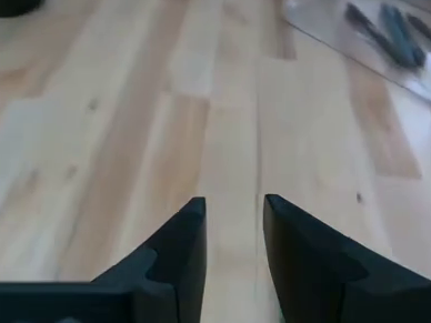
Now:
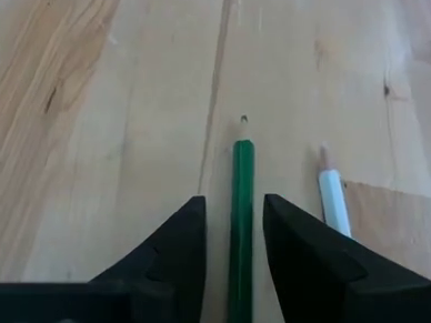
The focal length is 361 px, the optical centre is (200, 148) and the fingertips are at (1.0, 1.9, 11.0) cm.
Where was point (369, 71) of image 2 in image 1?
[347, 188]
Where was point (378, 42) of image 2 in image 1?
[351, 167]
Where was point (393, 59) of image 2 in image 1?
[362, 176]
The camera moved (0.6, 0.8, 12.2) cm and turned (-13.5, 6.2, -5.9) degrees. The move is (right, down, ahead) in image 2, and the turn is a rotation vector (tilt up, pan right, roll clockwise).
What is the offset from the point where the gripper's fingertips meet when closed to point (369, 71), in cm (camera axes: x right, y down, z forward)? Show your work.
Match in image 1: (347, 188)
Lens distortion: small
Without the rotation = (347, 188) rotated by (13.5, -6.2, 5.9) degrees = (302, 115)
Parallax in x = 302 - 369 = -67 px
Pixels from centre = 302 - 200 = 102 px
Depth = (focal length * move right - pixels from centre * move ahead) / parallax = (361 * 0.6 - 102 * 12.2) / (-67) = (216.6 - 1244.4) / (-67) = -1027.8 / (-67) = 15.3 cm
Right of the camera = (x - centre x) * depth / focal length = (369 - 200) * 15.3 / 361 = 7.2 cm
Down from the camera = (y - centre y) * depth / focal length = (71 - 148) * 15.3 / 361 = -3.3 cm
Offset = (right, down, depth) - fingertips = (7.2, -3.3, 15.3) - (1.0, 1.9, 11.0) = (6.2, -5.2, 4.3) cm
Would closing now pinch that exact spot? no
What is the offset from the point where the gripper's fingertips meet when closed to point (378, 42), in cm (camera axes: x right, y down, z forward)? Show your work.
Match in image 1: (351, 167)
Lens distortion: small
Without the rotation = (351, 167) rotated by (13.5, -6.2, 5.9) degrees = (310, 95)
Parallax in x = 310 - 378 = -68 px
Pixels from centre = 310 - 200 = 110 px
Depth = (focal length * move right - pixels from centre * move ahead) / parallax = (361 * 0.6 - 110 * 12.2) / (-68) = (216.6 - 1342) / (-68) = -1125.4 / (-68) = 16.6 cm
Right of the camera = (x - centre x) * depth / focal length = (378 - 200) * 16.6 / 361 = 8.2 cm
Down from the camera = (y - centre y) * depth / focal length = (42 - 148) * 16.6 / 361 = -4.9 cm
Offset = (right, down, depth) - fingertips = (8.2, -4.9, 16.6) - (1.0, 1.9, 11.0) = (7.2, -6.8, 5.6) cm
Would closing now pinch that exact spot? no
